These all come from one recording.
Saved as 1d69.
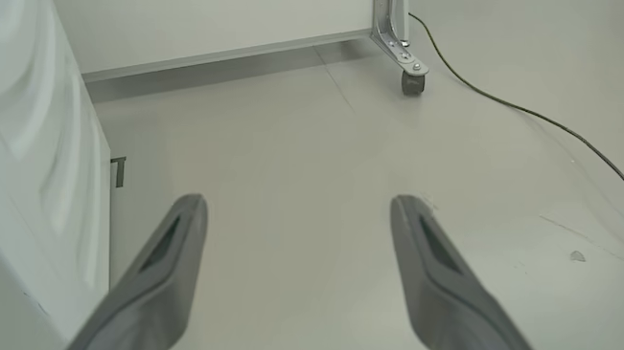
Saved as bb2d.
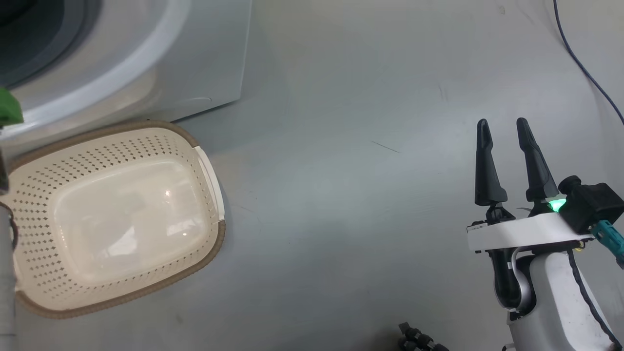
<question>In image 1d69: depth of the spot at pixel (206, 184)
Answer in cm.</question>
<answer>It's roughly 73.3 centimetres from the lens.</answer>
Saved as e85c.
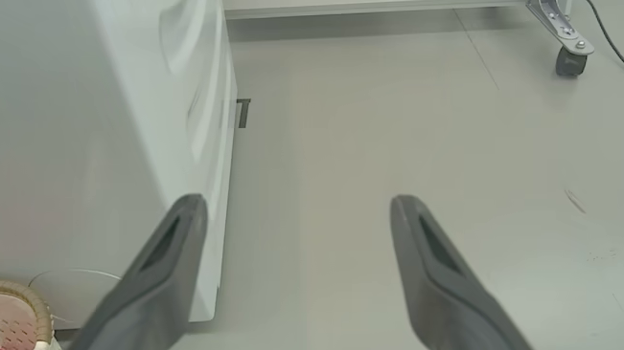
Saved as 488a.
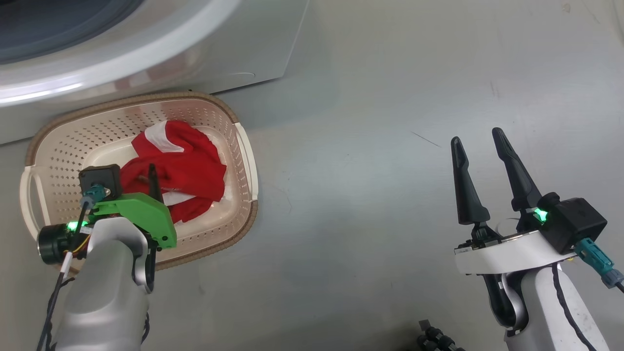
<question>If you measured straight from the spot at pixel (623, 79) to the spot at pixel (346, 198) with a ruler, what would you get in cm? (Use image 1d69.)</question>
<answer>~64.2 centimetres</answer>
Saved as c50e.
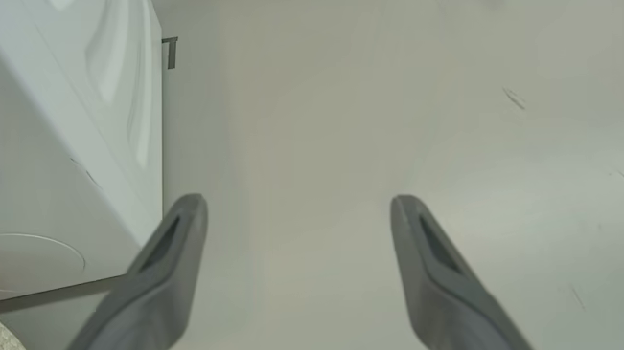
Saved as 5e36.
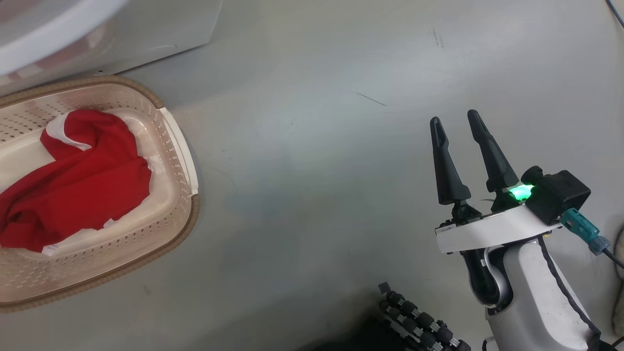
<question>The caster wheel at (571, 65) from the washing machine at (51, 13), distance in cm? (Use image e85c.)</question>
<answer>81.6 centimetres</answer>
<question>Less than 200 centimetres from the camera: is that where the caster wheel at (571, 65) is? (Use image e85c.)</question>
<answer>Yep.</answer>
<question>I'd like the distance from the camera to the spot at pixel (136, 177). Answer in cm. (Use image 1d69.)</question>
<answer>Estimated at 74.1 centimetres.</answer>
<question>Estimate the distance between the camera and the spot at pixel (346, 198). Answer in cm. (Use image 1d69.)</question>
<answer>It's 70.6 centimetres away.</answer>
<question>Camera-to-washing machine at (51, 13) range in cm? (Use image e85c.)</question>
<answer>Maybe 23.0 centimetres.</answer>
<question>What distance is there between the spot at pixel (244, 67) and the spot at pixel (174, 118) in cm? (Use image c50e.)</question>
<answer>My estimate is 13.0 centimetres.</answer>
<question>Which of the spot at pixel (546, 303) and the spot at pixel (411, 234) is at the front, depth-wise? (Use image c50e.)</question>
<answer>The spot at pixel (411, 234), it seems.</answer>
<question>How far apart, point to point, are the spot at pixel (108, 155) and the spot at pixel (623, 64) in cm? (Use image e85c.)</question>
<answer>Best guess: 89.1 centimetres.</answer>
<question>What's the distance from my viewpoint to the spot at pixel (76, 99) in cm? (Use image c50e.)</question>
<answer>32.9 centimetres, roughly.</answer>
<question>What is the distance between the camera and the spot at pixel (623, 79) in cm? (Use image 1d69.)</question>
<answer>It's roughly 94.5 centimetres from the lens.</answer>
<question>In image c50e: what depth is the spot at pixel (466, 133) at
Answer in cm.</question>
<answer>Depth: 57.7 centimetres.</answer>
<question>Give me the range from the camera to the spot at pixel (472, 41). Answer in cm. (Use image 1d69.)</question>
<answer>107.9 centimetres from the camera.</answer>
